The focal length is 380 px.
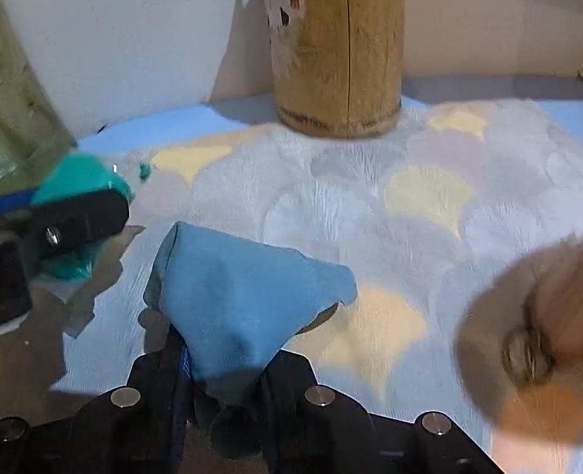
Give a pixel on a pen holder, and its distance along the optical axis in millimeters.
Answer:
[338, 39], 194 millimeters

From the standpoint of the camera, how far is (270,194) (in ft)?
0.671

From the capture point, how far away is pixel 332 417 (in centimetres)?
7.0

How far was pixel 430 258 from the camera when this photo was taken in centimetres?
17.4

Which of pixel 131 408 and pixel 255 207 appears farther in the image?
pixel 255 207

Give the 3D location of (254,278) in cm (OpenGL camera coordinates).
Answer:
(-1.0, -1.1, -10.0)

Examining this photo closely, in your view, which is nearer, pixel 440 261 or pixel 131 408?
pixel 131 408

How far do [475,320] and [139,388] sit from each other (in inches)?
5.44

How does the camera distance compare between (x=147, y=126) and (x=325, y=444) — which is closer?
(x=325, y=444)

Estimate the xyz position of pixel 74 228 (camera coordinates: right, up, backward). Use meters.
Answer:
(-0.067, 0.002, -0.104)

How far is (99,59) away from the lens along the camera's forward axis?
24.5 centimetres

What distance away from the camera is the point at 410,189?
0.203 m

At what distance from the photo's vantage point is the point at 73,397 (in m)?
0.130

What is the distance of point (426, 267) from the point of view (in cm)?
17.1

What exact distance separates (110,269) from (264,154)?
11.2 centimetres

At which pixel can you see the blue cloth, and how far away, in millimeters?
(242, 293), 96 millimeters

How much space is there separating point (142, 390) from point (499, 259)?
0.170 m

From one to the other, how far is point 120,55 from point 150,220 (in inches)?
6.00

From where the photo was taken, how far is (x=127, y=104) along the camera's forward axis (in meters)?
0.280
